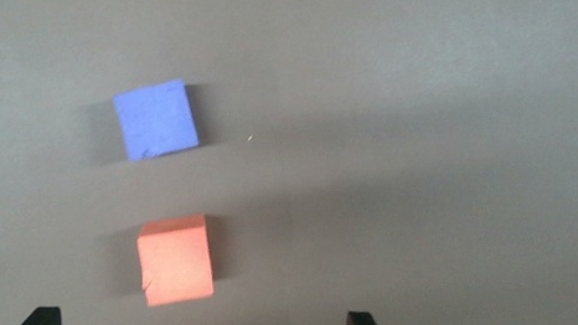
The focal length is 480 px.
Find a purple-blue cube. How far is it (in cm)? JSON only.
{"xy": [155, 119], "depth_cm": 41.4}
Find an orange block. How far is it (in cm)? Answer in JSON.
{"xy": [173, 244], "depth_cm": 42.2}
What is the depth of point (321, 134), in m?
0.487
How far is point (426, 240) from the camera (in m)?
0.505
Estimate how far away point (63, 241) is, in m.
0.473
